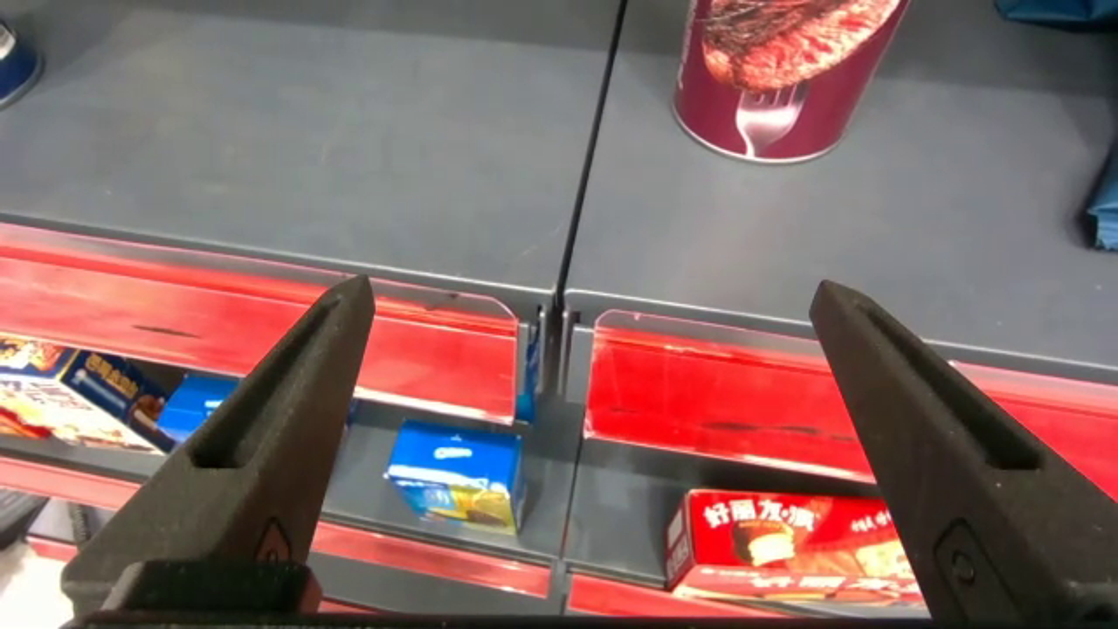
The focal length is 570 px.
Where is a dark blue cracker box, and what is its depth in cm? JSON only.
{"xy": [75, 392], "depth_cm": 48.6}
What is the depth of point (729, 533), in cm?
44.8
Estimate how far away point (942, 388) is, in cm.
9.0
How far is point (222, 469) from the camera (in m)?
0.077
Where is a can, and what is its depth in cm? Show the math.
Position in the image: (778, 63)
Endpoints: (676, 81), (869, 81)
Size in the image = 869 − 676 = 193 px
Actual size ≈ 6.8 cm
Distance from the camera = focal length × actual size ÷ size in the image = 570 × 6.8 ÷ 193 = 20.1 cm
